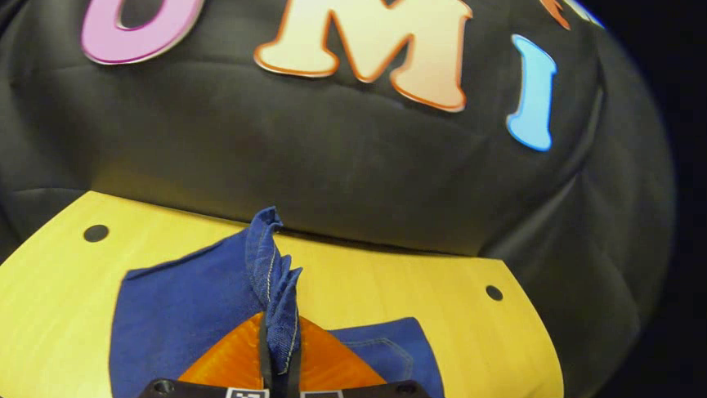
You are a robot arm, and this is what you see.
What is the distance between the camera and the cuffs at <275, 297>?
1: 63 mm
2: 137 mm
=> 2: 137 mm
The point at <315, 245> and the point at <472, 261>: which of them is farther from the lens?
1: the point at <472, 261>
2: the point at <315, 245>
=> 1: the point at <472, 261>
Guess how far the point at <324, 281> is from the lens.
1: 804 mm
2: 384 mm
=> 2: 384 mm
